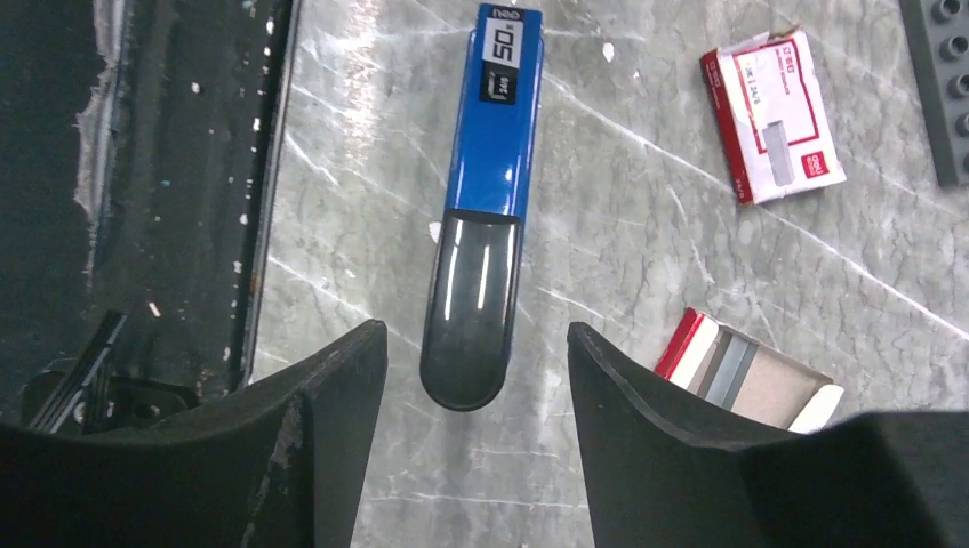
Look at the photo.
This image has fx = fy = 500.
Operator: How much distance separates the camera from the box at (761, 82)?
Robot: 0.20 m
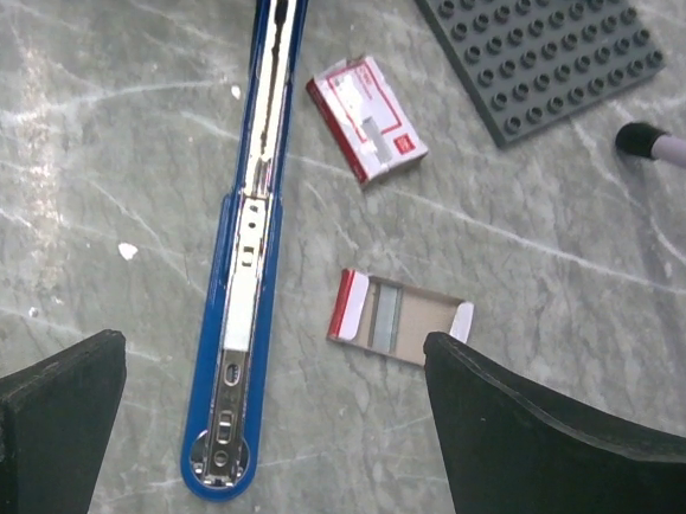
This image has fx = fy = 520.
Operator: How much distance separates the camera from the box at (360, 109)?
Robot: 0.28 m
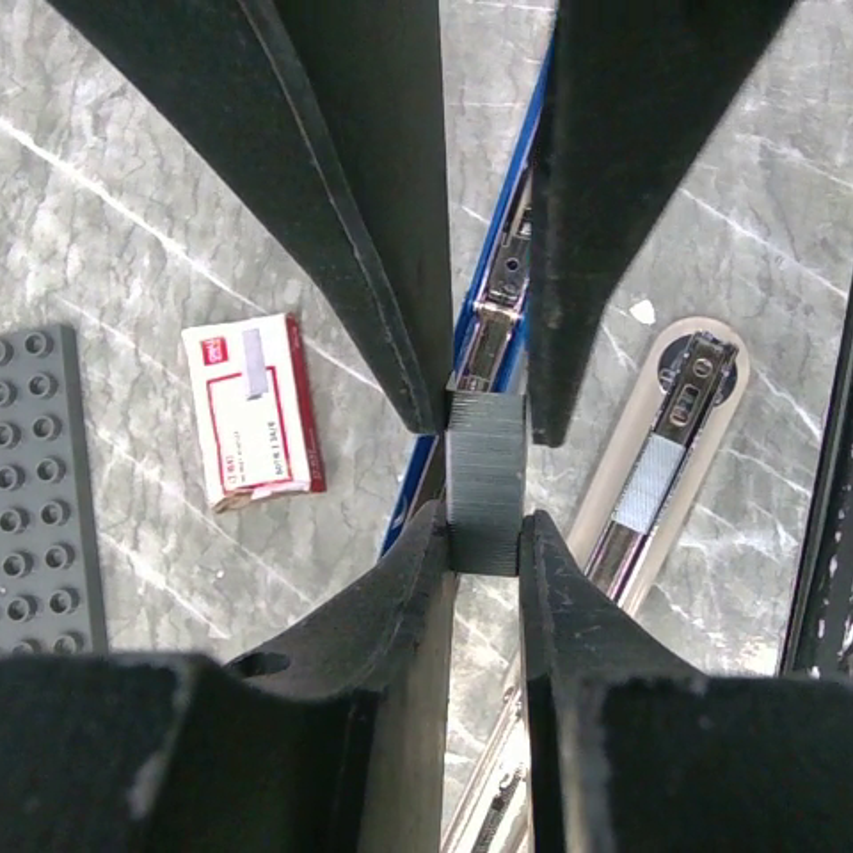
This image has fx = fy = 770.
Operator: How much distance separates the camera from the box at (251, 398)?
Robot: 0.28 m
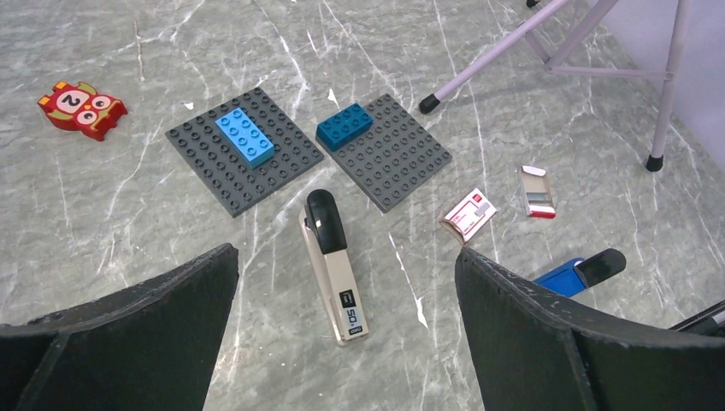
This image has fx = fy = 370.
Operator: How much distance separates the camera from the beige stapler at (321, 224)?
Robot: 0.35 m
